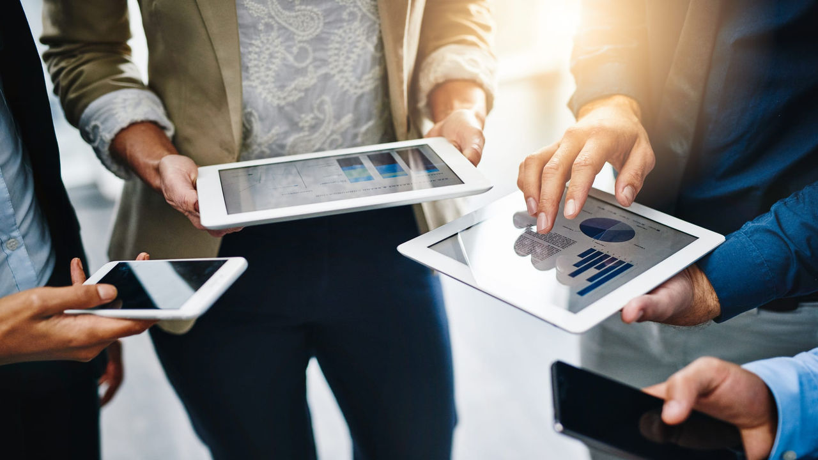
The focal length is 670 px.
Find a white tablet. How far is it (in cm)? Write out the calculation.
Position in the image: (564, 255)
Endpoints: (402, 253), (721, 241)
Span in pixels = sqrt((721 - 402)^2 + (253 - 241)^2) = 319 px
Physical span: about 27.7 cm
Depth = focal length * physical span / span in pixels = 670 * 27.7 / 319 = 58.2 cm
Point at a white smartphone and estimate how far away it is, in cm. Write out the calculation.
Position in the image: (165, 287)
Endpoints: (66, 311), (245, 268)
Span in pixels = sqrt((245 - 66)^2 + (311 - 268)^2) = 184 px
Physical span: about 15.3 cm
Depth = focal length * physical span / span in pixels = 670 * 15.3 / 184 = 55.7 cm
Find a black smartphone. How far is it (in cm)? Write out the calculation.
Position in the image: (633, 421)
Endpoints: (553, 392), (742, 456)
Span in pixels = sqrt((742 - 553)^2 + (456 - 392)^2) = 200 px
Physical span: about 13.9 cm
Depth = focal length * physical span / span in pixels = 670 * 13.9 / 200 = 46.6 cm
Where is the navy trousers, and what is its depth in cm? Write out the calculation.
Position in the image: (330, 325)
Endpoints: (166, 372), (446, 320)
Span in pixels = sqrt((446 - 166)^2 + (372 - 320)^2) = 285 px
Physical span: about 31.5 cm
Depth = focal length * physical span / span in pixels = 670 * 31.5 / 285 = 74.1 cm
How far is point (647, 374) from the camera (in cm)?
74.5
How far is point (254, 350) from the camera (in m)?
0.72
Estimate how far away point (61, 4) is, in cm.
65.4
